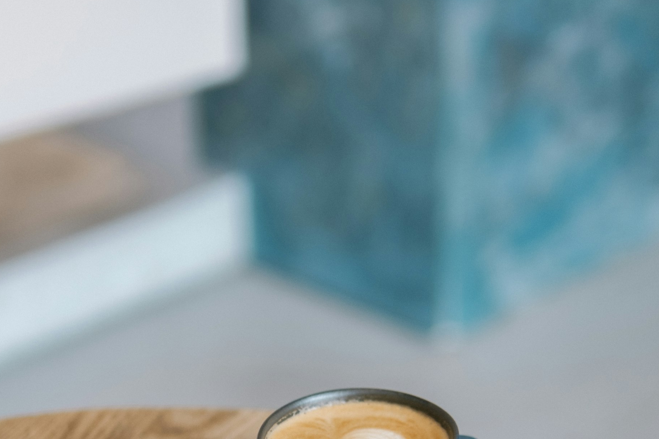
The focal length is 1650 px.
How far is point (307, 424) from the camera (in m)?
0.79
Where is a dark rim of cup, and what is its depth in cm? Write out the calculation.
Position in the image: (356, 397)
Opposite edges: (256, 437), (456, 427)
Apparent size = sqrt((456 - 256)^2 + (437 - 427)^2) = 200 px
Physical size ≈ 9.7 cm
Depth = focal length * physical size / apparent size = 1650 * 9.7 / 200 = 80.0 cm
